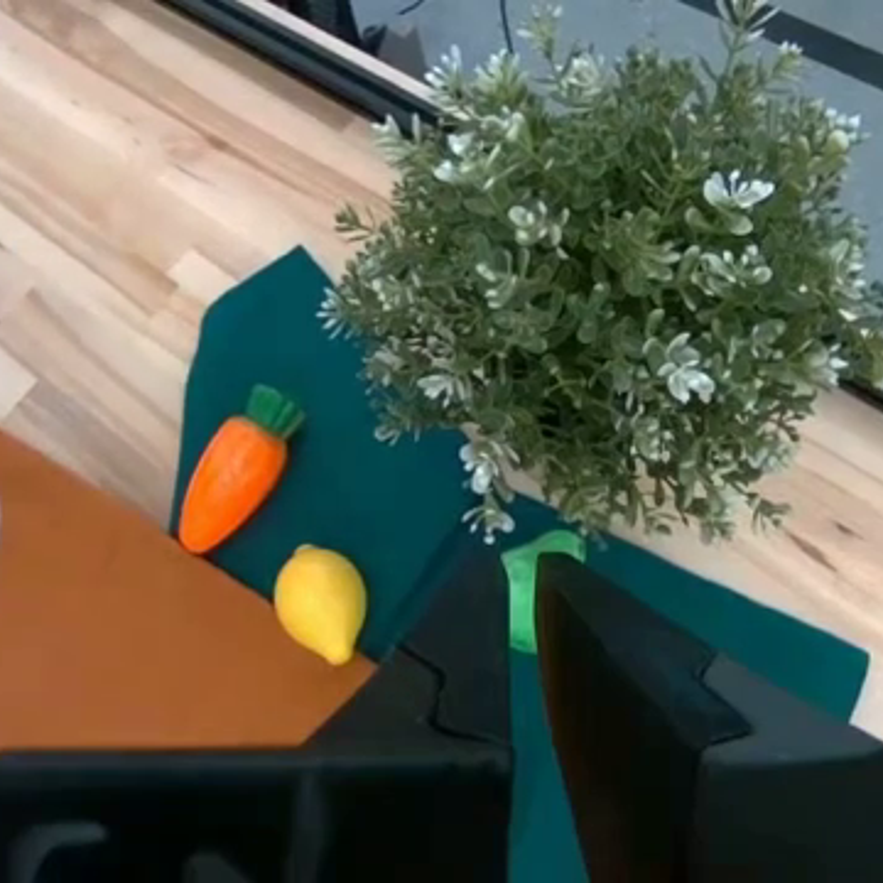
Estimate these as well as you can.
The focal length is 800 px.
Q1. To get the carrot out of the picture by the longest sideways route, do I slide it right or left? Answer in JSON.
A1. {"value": "right"}

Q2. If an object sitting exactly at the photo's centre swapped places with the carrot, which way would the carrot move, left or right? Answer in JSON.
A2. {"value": "right"}

